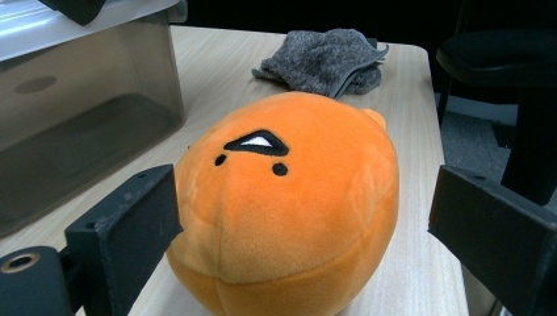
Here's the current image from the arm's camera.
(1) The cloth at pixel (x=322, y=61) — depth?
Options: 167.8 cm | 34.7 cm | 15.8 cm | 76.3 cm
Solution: 34.7 cm
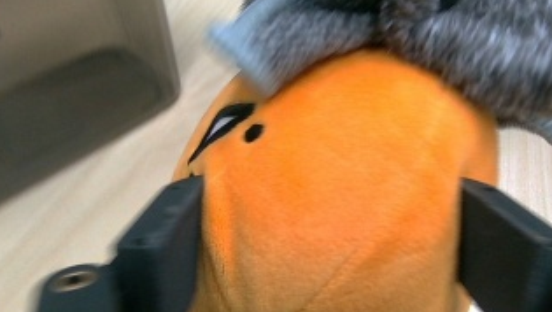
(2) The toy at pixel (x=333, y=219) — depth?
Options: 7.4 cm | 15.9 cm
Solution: 7.4 cm
